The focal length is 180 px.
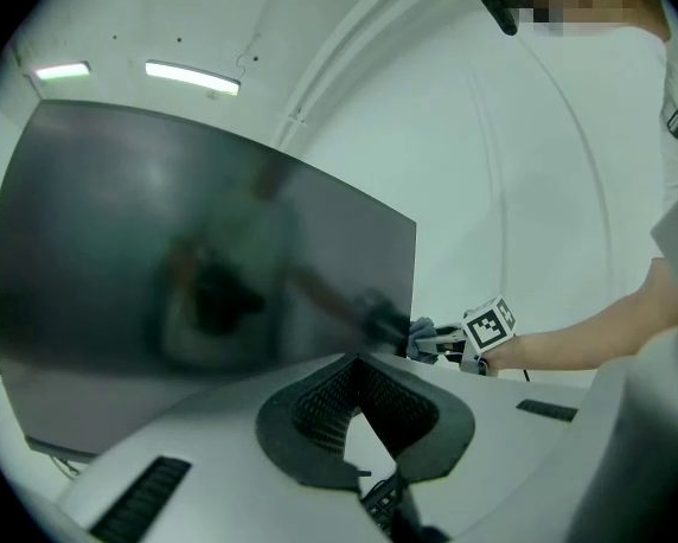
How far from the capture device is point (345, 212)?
0.23 meters

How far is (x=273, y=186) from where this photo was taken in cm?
17.5

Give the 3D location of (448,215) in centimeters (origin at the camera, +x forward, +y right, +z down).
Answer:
(54.0, 38.0, -19.7)

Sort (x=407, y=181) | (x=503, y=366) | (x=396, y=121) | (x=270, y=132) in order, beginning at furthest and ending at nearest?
(x=270, y=132) > (x=396, y=121) > (x=407, y=181) > (x=503, y=366)

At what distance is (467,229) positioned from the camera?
476 mm

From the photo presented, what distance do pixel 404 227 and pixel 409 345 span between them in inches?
9.77

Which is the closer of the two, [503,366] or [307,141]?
[503,366]

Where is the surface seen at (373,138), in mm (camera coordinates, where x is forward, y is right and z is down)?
(1003, 217, -888)

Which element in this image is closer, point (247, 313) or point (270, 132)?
point (247, 313)

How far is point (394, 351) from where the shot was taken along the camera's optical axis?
1.020ft

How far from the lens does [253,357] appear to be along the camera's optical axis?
0.17 meters

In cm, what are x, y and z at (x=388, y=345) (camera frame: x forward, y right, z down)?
(29.9, 8.6, 13.4)

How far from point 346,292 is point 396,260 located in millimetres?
122

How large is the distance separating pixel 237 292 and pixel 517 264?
59.2cm

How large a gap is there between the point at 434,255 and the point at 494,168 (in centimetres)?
35.9

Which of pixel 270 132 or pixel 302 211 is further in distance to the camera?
pixel 270 132

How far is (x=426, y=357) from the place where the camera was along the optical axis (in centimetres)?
32.9

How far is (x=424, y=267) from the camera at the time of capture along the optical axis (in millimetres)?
603

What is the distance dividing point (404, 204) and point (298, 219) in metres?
0.67

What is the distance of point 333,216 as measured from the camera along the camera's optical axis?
22.3cm

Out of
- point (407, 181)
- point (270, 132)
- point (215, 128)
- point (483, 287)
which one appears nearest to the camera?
point (215, 128)

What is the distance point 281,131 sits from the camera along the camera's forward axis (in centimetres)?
199.0

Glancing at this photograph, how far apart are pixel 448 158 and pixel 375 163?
0.51 meters
